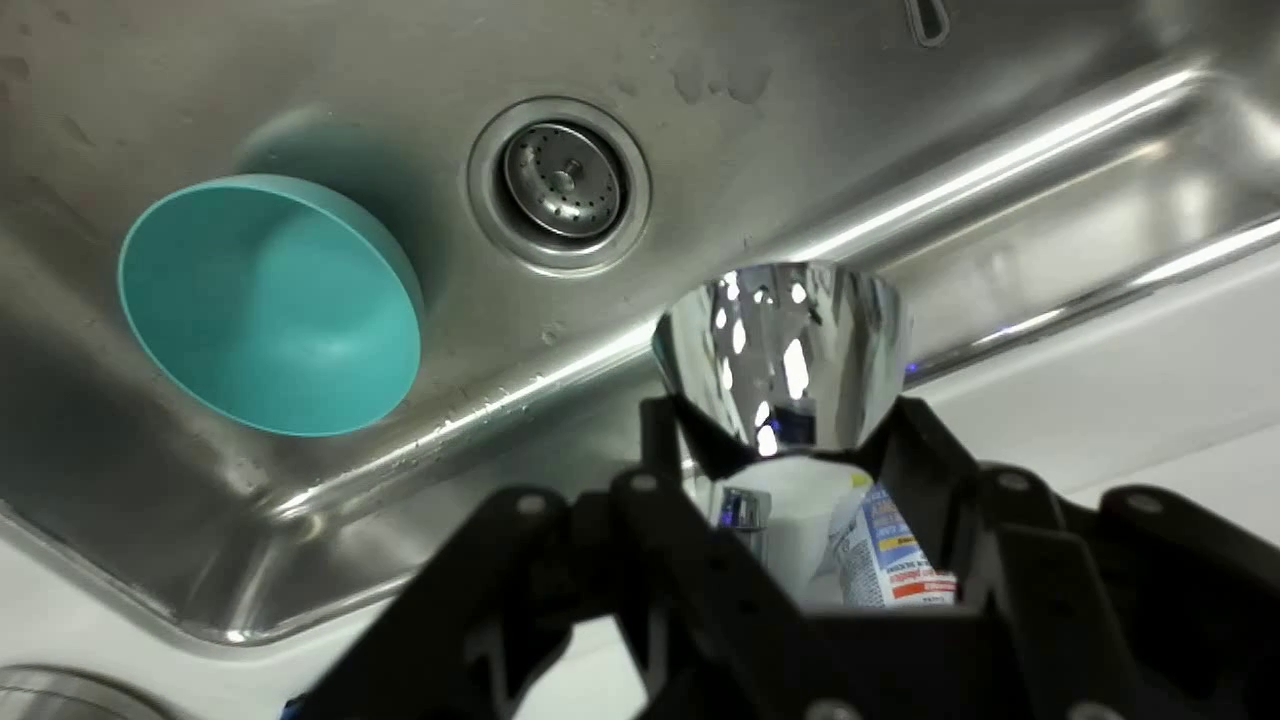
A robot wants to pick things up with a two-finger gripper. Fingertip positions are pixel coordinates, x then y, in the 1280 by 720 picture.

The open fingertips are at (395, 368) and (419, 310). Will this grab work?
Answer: No

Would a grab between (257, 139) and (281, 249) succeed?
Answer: Yes

